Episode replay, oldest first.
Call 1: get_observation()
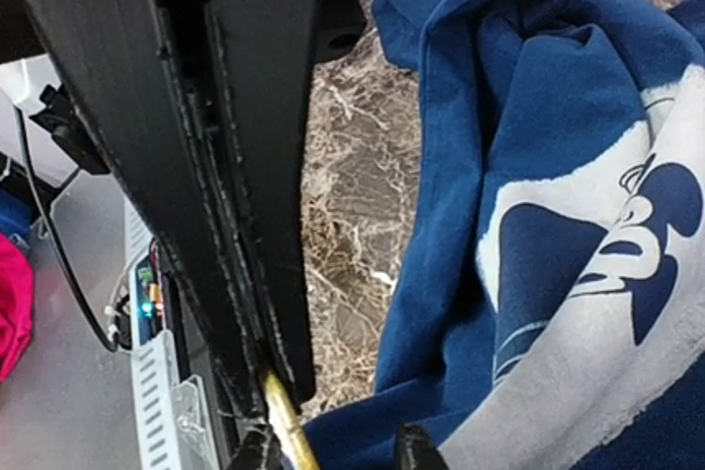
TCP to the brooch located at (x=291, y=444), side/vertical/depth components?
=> Go 8 mm left, 13 mm up and 9 mm back.
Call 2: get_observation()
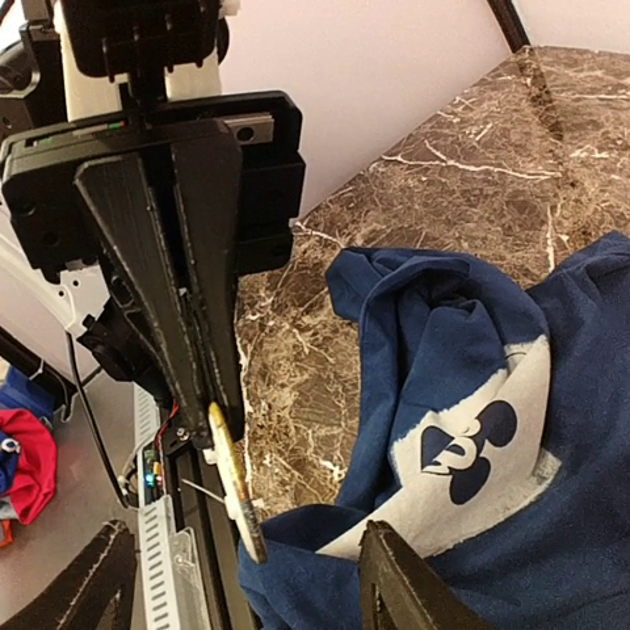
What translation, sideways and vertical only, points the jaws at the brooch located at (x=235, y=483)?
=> Approximately 3 mm left and 15 mm up.
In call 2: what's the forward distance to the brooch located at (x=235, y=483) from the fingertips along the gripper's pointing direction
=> It's 5 mm.
